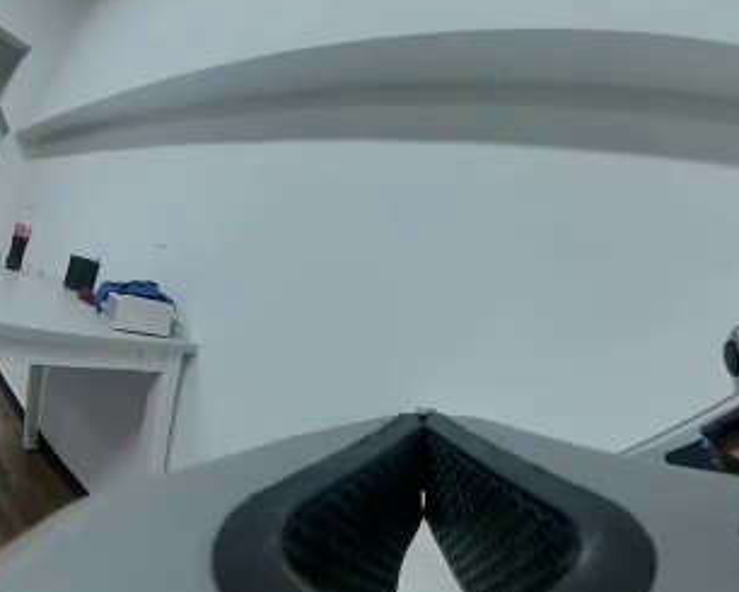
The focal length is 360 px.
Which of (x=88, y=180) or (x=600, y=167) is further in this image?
(x=88, y=180)

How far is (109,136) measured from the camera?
4.717ft

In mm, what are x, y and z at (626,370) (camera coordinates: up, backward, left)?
(-140, -523, -422)

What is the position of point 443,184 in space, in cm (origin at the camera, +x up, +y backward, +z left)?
(22.8, -71.4, -15.0)

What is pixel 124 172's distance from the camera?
4.200ft

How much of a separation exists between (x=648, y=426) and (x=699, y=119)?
61.1 cm

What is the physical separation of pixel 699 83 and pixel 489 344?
0.677 meters

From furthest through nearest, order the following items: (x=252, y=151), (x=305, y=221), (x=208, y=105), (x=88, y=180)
(x=88, y=180) → (x=208, y=105) → (x=252, y=151) → (x=305, y=221)

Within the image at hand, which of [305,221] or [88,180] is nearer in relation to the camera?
[305,221]

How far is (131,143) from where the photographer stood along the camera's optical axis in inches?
51.78

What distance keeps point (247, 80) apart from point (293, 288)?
0.632 meters

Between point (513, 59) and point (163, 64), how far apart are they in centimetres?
116.5

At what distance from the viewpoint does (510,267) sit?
2.074 feet

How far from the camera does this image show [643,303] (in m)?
0.524

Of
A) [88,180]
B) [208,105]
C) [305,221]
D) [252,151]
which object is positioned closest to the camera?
[305,221]

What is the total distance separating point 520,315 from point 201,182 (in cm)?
96.7

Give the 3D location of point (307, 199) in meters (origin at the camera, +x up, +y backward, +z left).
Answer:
(0.228, -0.851, 0.151)

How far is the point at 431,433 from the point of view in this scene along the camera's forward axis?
0.343ft

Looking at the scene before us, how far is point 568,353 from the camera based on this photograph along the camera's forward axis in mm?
568

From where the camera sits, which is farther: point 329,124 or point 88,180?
point 88,180

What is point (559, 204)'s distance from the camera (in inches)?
23.99

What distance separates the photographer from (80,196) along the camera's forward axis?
142.9cm

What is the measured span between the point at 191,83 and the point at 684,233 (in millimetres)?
1369
